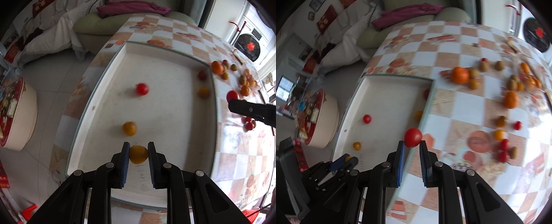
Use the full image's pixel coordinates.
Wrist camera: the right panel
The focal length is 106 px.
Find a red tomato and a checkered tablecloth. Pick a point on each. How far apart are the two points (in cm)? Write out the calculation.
Red tomato: pixel (413, 137), depth: about 11.5 cm
Checkered tablecloth: pixel (462, 110), depth: about 19.2 cm
Difference in the image plane: about 10.5 cm
Depth difference = 19.2 - 11.5 = 7.7 cm
Straight-line distance = sqrt(difference in the image plane^2 + depth difference^2) = sqrt(10.5^2 + 7.7^2) = 13.0 cm
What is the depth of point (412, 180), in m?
0.18
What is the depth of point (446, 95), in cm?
21.2
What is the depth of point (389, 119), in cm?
23.3
